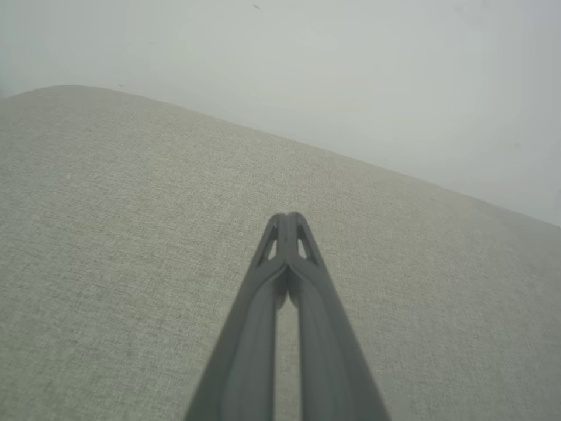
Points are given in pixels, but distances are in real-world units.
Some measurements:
Q: Please determine how far apart the spot at pixel (64, 223) and the spot at pixel (143, 322) are.
A: Roughly 10.9 cm.
Q: How far apart are the spot at pixel (384, 262) and the spot at pixel (238, 225) in real space, point to point?
A: Roughly 14.7 cm.
Q: Please verify whether the lens is less than 40 cm from the spot at pixel (218, 202). (yes/no)
A: Yes.
Q: Looking at this photo, is the spot at pixel (143, 322) or the spot at pixel (545, 179) farther from where the picture was taken?
A: The spot at pixel (545, 179).
Q: is the spot at pixel (288, 155) behind the spot at pixel (238, 225) depth-wise
(yes/no)
A: Yes.
Q: What distance separates the spot at pixel (64, 223) from the camera?
A: Roughly 23.2 cm.
